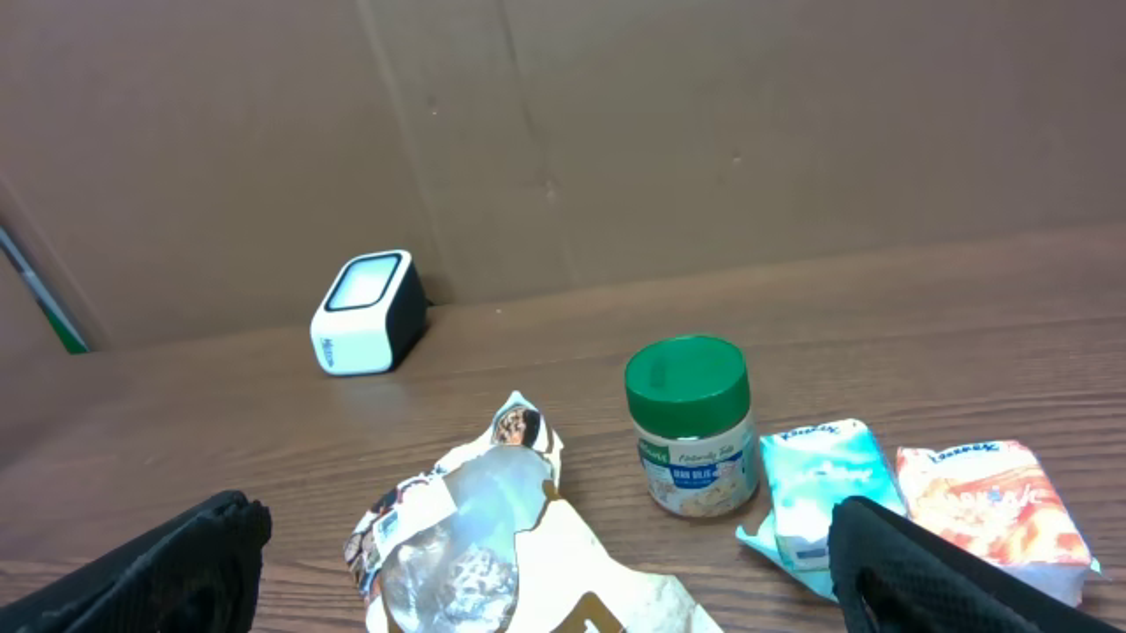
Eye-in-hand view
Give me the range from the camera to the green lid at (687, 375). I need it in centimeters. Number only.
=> 30.0
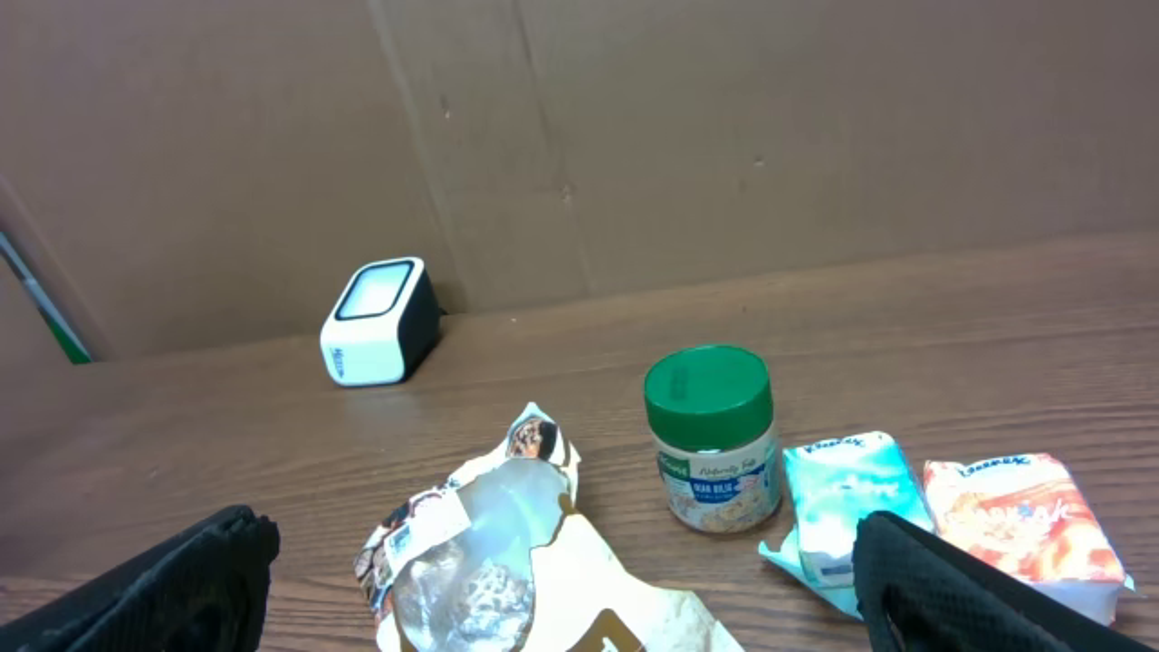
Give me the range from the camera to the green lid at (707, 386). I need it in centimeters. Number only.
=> 30.0
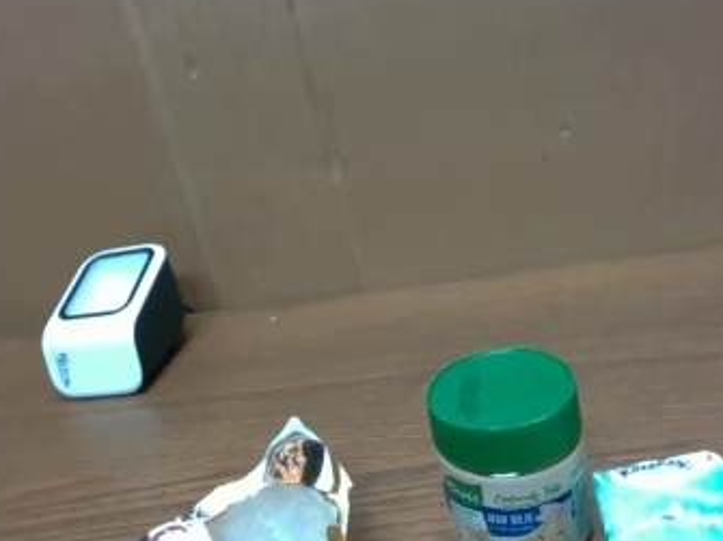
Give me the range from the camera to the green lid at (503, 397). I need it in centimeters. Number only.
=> 30.0
